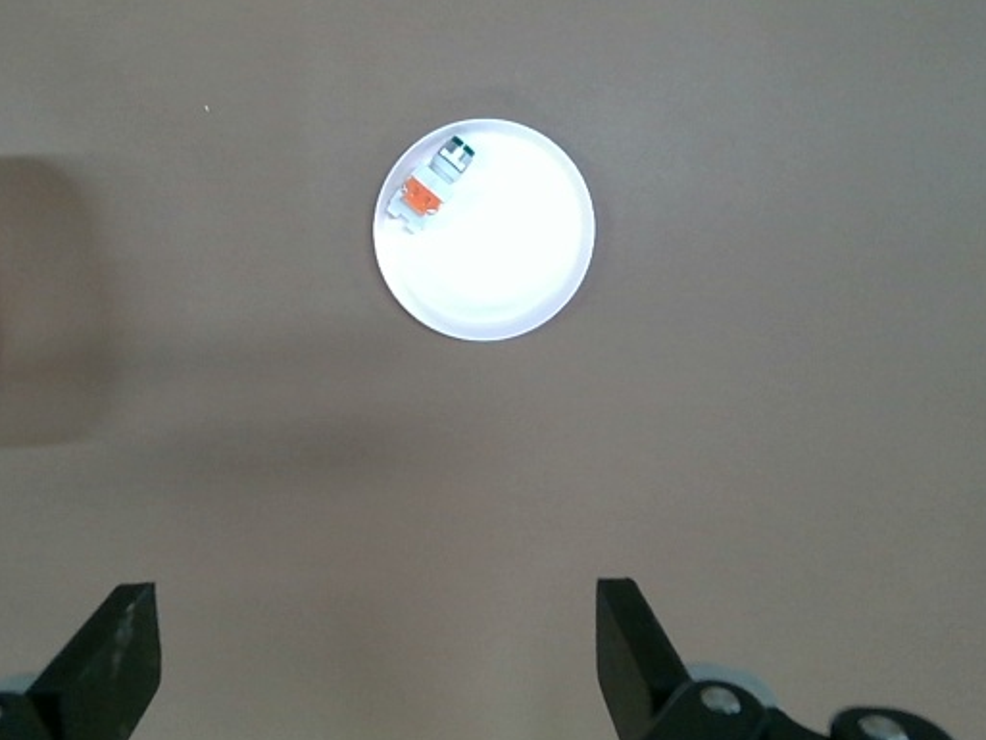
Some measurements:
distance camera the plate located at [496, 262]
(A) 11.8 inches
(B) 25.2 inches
B
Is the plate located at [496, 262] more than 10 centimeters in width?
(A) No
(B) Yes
B
